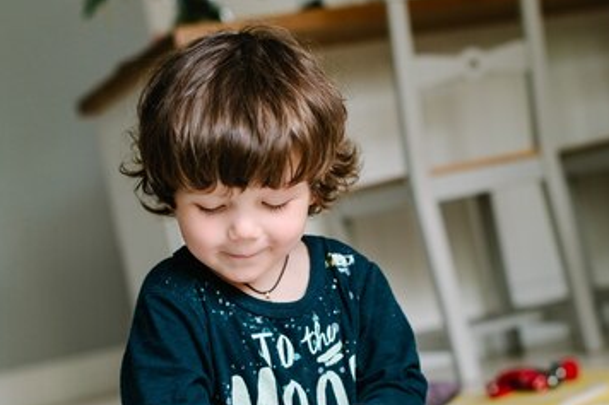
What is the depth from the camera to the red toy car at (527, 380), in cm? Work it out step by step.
Opposite edges: (486, 387), (580, 371)
True span across the line of sight ≈ 16.4 cm
Span in pixels = √((580 − 486)² + (387 − 371)²) = 95 px
Focal length ≈ 1360 px
Depth = focal length × true span ÷ span in pixels = 1360 × 16.4 ÷ 95 = 234.8 cm
